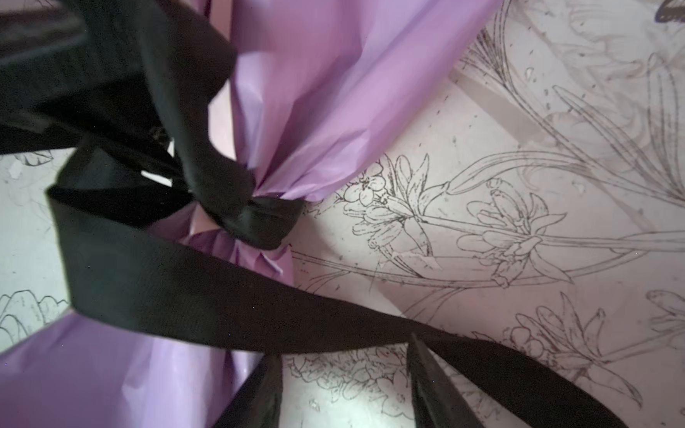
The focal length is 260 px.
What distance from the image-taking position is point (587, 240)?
0.115m

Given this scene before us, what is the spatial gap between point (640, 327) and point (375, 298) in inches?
4.36

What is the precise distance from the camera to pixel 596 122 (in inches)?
4.62

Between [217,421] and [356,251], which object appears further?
[356,251]

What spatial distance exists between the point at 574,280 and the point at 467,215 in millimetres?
51

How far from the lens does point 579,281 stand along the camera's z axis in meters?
0.114

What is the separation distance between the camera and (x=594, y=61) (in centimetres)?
11.9

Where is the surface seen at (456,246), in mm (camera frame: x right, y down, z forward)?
(54, 14, 124)

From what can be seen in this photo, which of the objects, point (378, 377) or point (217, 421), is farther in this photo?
point (378, 377)

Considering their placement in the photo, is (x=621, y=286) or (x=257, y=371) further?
(x=621, y=286)

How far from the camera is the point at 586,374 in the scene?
11.1cm

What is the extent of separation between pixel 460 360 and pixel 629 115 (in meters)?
0.127

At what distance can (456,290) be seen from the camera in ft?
0.402

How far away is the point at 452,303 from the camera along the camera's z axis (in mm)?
123

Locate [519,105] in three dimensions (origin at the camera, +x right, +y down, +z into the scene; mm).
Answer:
(85, -48, 124)

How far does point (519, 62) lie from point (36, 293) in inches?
11.91

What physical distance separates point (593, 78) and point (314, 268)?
0.512 ft

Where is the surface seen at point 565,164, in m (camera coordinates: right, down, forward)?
(0.102, -0.021, 0.118)

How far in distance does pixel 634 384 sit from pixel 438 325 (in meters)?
0.079

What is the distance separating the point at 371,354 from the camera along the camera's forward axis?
12.7 centimetres

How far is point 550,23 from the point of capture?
0.124 meters
